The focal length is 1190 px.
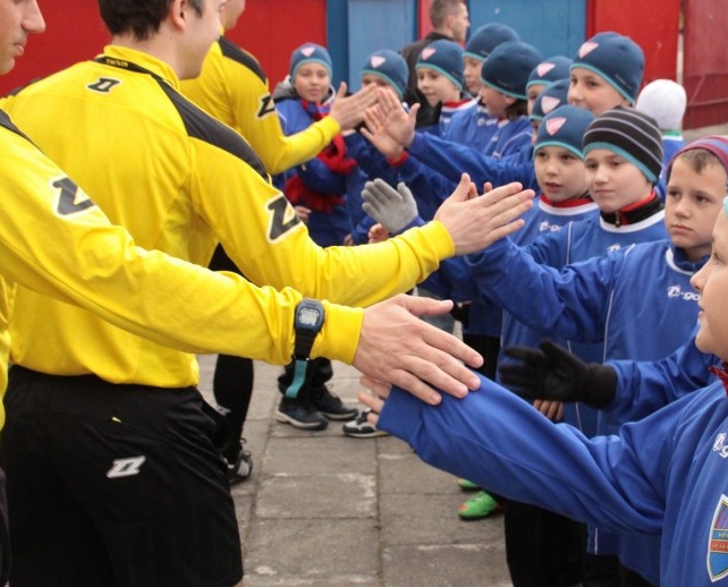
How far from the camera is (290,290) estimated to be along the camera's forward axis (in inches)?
103

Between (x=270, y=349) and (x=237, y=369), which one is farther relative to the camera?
(x=237, y=369)

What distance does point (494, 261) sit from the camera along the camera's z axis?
3.65 m

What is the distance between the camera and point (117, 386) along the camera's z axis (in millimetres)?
2945

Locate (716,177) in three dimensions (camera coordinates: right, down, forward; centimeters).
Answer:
(99, -33, 335)

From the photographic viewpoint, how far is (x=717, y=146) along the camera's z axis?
339 centimetres

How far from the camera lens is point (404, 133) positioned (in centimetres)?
514

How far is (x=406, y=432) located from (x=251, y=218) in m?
0.77

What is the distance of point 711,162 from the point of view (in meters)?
3.35

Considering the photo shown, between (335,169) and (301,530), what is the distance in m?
2.39

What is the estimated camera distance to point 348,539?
517 cm

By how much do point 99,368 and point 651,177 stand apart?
2.06m

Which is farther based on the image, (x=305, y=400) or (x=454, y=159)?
(x=305, y=400)

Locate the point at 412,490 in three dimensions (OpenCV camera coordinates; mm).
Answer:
(235, 959, 5780)

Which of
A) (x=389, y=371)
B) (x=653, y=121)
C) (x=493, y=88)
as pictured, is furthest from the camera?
(x=493, y=88)

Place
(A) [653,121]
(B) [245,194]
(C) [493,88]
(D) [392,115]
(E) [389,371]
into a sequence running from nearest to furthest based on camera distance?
(E) [389,371] → (B) [245,194] → (A) [653,121] → (D) [392,115] → (C) [493,88]

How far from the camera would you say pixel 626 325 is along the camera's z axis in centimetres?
361

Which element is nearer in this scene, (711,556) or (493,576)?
(711,556)

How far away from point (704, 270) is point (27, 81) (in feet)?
38.2

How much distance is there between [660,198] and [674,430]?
185 cm

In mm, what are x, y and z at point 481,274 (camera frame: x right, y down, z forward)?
(365, -58, 3690)

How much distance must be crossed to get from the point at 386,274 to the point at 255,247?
1.10 ft

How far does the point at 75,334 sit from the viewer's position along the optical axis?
115 inches
